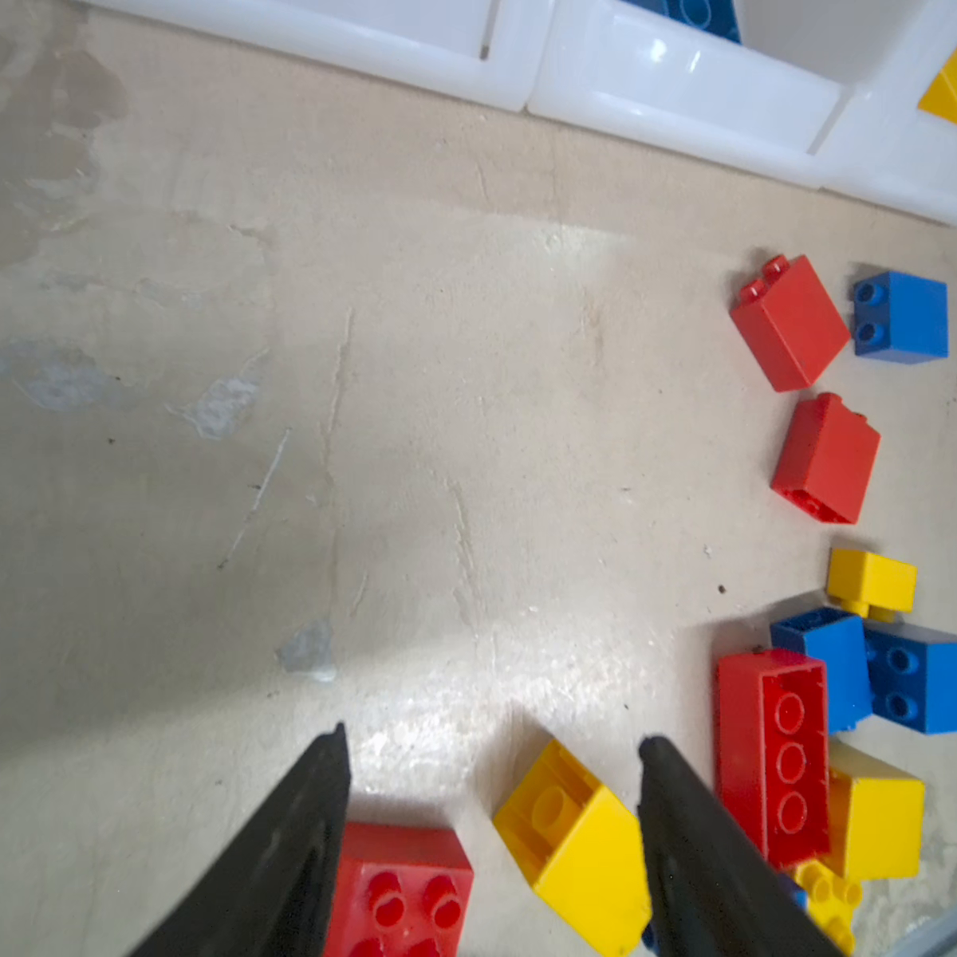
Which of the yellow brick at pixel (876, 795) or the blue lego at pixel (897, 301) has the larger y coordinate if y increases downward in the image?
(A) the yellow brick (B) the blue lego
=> A
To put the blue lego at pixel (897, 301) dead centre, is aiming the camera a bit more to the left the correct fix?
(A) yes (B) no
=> B
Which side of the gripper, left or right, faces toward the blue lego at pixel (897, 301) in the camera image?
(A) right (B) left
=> A
